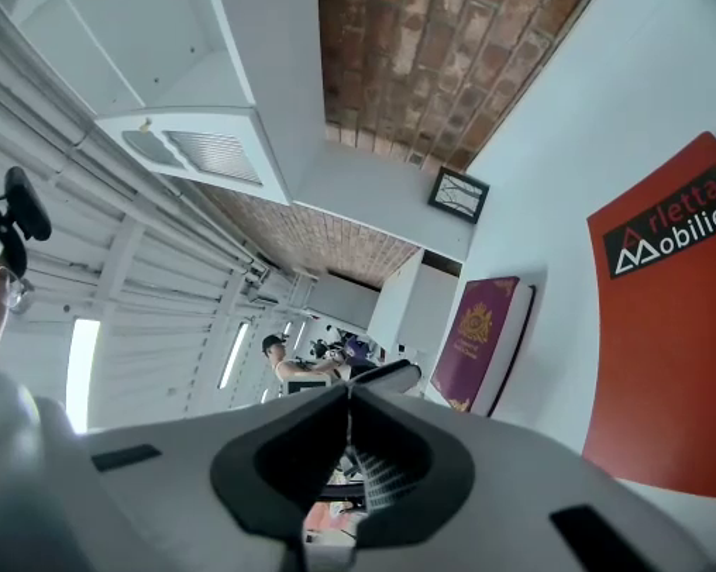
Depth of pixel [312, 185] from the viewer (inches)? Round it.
22 in.

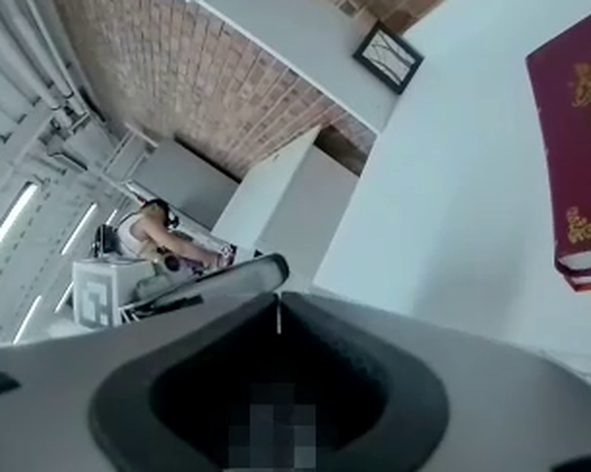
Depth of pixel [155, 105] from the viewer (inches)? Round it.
77 in.

